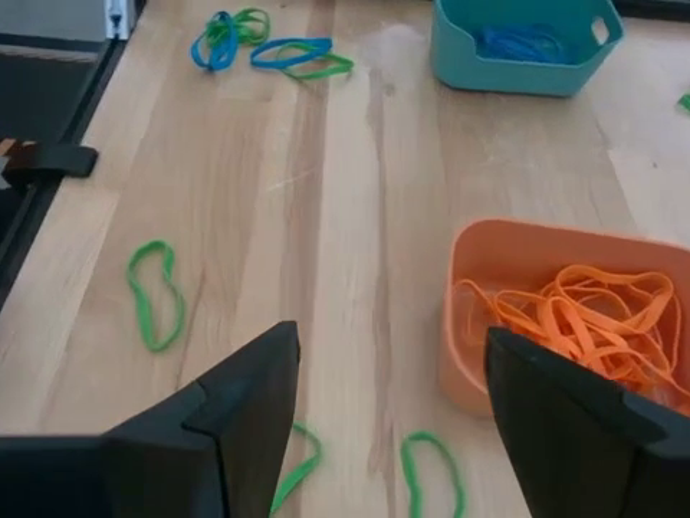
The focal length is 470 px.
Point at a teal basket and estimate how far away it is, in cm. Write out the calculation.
Location: (467, 71)
Edges: (431, 48), (611, 48)
Size in the image = 611 - 431 = 180 px
Physical size ≈ 14.4 cm
Distance from the camera = focal length * physical size / size in the image = 470 * 14.4 / 180 = 37.6 cm
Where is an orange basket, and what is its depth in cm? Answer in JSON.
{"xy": [512, 253], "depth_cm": 27.4}
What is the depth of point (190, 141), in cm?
35.4
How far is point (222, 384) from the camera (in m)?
0.071
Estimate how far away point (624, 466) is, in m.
0.061
